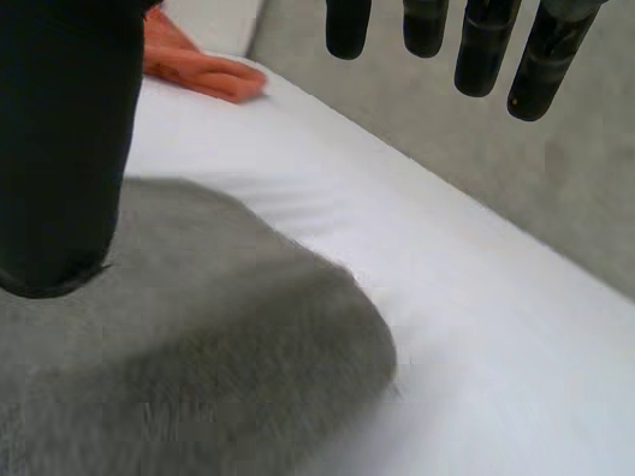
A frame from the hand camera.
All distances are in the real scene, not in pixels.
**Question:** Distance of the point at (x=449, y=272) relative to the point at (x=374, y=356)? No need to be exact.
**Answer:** 17 cm.

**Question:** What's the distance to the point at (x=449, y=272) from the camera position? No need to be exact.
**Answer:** 43 cm.

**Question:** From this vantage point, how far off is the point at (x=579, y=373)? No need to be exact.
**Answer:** 37 cm.

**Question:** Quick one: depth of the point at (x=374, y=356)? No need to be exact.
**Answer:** 29 cm.

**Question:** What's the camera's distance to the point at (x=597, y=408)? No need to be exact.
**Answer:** 34 cm.

